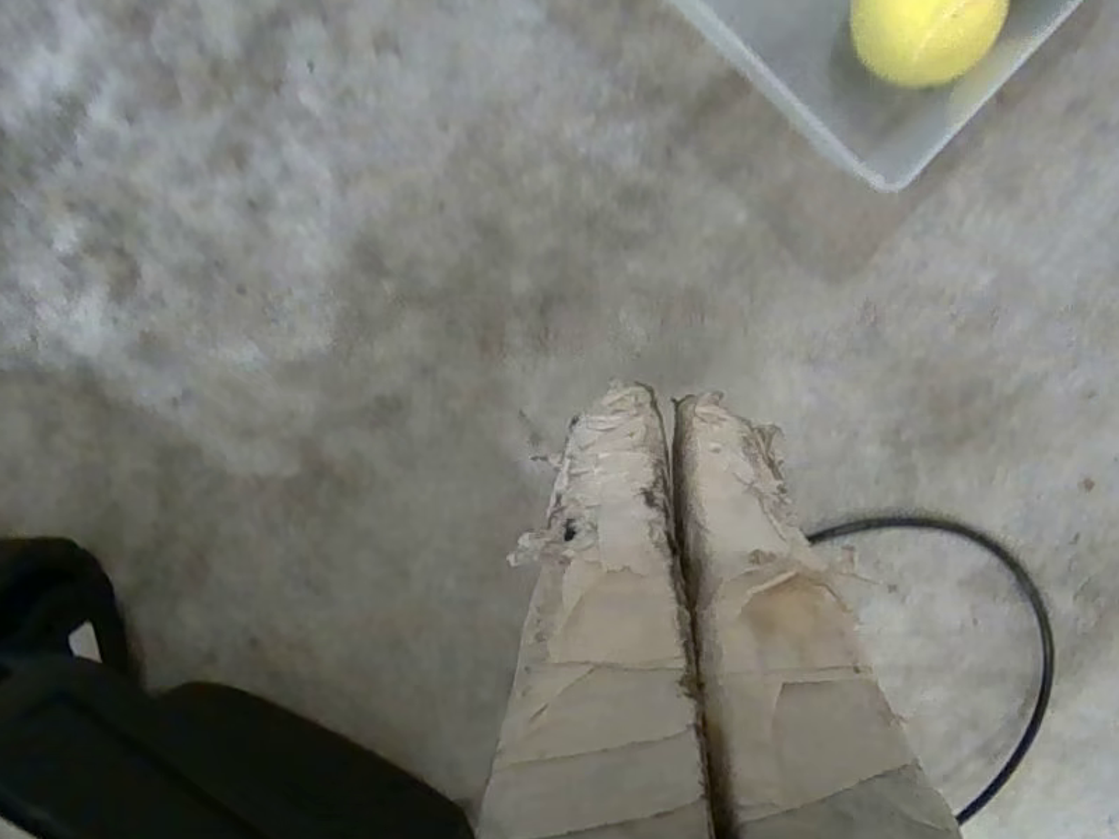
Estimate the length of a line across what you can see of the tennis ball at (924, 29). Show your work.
Actual span ≈ 6.3 cm
Endpoints: (849, 29), (1000, 29)
Span in pixels = 1000 − 849 = 151 px
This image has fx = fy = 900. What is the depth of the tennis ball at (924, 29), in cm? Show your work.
Distance = focal length × actual span ÷ span in pixels = 900 × 6.3 ÷ 151 = 37.5 cm
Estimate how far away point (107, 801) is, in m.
0.300
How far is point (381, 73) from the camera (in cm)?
44.8
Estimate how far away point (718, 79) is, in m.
0.443
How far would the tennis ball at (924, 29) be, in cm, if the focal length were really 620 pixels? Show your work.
Distance = focal length × actual span ÷ span in pixels = 620 × 6.3 ÷ 151 = 25.9 cm
